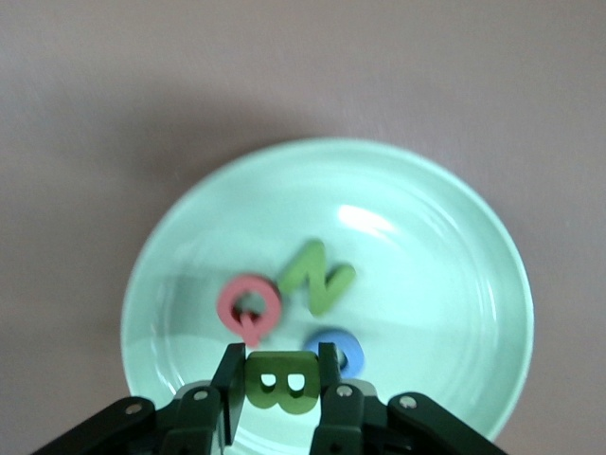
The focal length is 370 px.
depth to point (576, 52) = 17.8 cm
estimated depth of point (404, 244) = 18.4 cm
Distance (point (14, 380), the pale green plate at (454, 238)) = 24.3 cm
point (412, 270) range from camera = 18.8 cm
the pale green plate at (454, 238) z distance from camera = 17.9 cm
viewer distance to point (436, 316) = 19.4 cm
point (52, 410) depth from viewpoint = 20.0 cm
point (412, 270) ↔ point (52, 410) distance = 21.0 cm
